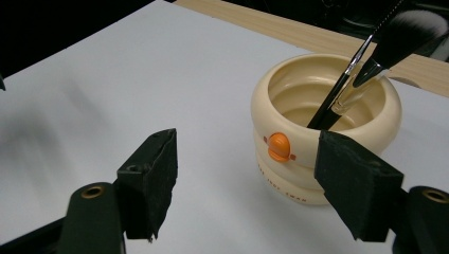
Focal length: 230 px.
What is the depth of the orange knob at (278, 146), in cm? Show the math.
True span ~ 2.1 cm
Edges: (274, 132), (283, 161)
Span in the image = sqrt((283 - 274)**2 + (161 - 132)**2) = 30 px
Distance from the camera = focal length * true span / span in the image = 230 * 2.1 / 30 = 16.1 cm
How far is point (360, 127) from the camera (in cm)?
13.9
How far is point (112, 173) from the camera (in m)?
0.271
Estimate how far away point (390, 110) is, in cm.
14.5
